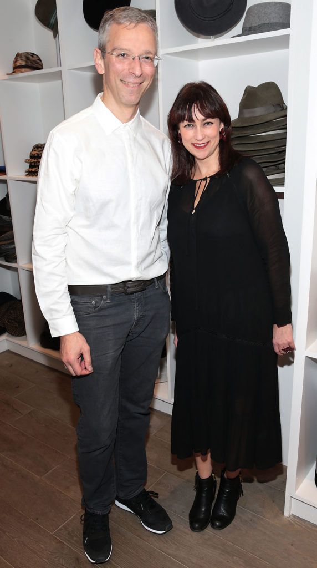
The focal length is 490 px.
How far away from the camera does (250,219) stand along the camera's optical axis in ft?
5.21

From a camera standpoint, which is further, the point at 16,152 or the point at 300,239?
the point at 16,152

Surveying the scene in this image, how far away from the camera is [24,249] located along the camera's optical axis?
10.6ft

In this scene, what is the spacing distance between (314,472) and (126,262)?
3.97 ft

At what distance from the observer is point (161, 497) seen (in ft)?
6.98

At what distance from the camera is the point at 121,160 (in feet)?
5.13

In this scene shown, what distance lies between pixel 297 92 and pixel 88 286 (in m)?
1.07

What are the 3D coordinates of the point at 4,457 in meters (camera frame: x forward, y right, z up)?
(2.42, -0.75, -0.85)

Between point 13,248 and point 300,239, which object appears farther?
point 13,248

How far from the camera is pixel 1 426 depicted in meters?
2.69

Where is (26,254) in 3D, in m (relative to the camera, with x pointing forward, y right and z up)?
(3.26, -0.87, 0.20)

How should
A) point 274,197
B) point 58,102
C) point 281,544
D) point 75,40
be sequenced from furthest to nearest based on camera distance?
point 58,102 → point 75,40 → point 281,544 → point 274,197

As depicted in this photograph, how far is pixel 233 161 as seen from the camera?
1.62m

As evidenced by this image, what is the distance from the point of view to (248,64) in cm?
219

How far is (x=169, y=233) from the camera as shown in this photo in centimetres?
178

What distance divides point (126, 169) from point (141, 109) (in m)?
1.10

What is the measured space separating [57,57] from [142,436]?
211cm

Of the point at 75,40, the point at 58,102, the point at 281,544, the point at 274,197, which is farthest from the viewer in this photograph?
the point at 58,102

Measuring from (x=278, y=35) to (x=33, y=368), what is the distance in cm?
249

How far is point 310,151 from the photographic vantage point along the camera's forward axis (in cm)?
159

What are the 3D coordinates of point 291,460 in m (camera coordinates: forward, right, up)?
(1.91, 0.52, -0.68)

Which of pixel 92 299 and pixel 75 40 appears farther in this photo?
pixel 75 40

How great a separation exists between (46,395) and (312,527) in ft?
5.51
